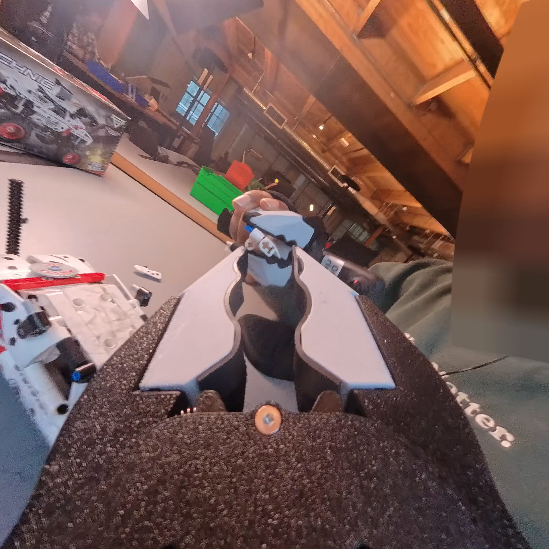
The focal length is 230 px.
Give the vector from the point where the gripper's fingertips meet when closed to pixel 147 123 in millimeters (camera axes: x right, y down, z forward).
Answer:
(-1878, -2215, 3258)

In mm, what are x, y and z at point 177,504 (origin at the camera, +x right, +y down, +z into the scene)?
(-17, 40, 41)

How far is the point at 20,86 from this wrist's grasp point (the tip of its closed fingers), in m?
0.497

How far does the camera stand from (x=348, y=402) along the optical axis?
0.064 meters

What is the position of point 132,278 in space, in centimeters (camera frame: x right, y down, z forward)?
(-19.9, 0.5, 32.3)

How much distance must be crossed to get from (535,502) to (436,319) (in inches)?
6.33

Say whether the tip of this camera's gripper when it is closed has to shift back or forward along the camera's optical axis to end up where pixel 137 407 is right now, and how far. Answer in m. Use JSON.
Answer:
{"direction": "back", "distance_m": 0.095}

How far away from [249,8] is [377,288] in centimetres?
64.1

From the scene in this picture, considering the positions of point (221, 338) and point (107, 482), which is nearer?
point (107, 482)

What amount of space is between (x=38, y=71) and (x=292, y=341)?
59.1 centimetres

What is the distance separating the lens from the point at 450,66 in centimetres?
285.1

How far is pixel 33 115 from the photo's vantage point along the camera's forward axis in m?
0.371

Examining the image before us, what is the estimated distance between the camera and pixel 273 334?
418 mm

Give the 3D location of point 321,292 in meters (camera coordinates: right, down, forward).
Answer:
(0.020, 0.008, 0.099)

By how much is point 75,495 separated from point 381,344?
8.1 cm

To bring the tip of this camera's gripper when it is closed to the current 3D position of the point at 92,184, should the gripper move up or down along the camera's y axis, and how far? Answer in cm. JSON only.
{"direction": "up", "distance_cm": 16.5}

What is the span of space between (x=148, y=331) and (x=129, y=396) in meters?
0.023

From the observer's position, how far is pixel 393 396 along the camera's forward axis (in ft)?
0.200

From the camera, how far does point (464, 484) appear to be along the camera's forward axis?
46 millimetres

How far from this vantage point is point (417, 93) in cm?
330.5

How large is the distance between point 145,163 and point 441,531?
90.9 cm

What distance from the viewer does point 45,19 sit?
18.81 inches

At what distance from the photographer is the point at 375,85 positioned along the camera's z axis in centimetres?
326.7

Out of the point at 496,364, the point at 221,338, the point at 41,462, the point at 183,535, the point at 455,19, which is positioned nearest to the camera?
the point at 183,535

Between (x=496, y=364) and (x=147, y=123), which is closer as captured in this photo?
(x=496, y=364)

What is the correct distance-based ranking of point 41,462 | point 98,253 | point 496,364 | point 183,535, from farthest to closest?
1. point 98,253
2. point 496,364
3. point 41,462
4. point 183,535
